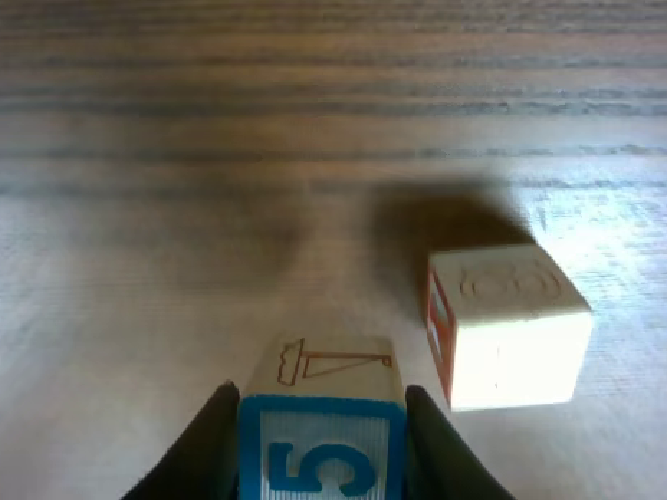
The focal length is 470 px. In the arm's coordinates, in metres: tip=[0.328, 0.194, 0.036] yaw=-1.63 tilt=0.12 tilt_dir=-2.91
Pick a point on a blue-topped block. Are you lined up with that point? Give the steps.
Blue-topped block: at (321, 421)
Spot straight below the gripper: (318, 410)
Offset right in the image ≈ 0.000 m
Offset up in the image ≈ 0.011 m, after correcting for the viewing angle (in raw pixels, the point is below the landing spot)
Image right, in the arm's axes = (cos(yaw), sin(yaw)) = (cos(-1.63), sin(-1.63)) = (-0.059, -0.998)
Image up, in the arm's axes = (-sin(yaw), cos(yaw)) = (0.998, -0.059)
Move = offset right × image right + offset up × image up = 0.000 × (-0.059, -0.998) + 0.011 × (0.998, -0.059) = (0.011, -0.001) m
Target = tip + move = (0.328, 0.194) + (0.011, -0.001) = (0.339, 0.193) m
Length of the move = √(0.011² + (-0.001)²) = 0.011 m
Lined up (within 0.02 m)? 0.011 < 0.02, so yes
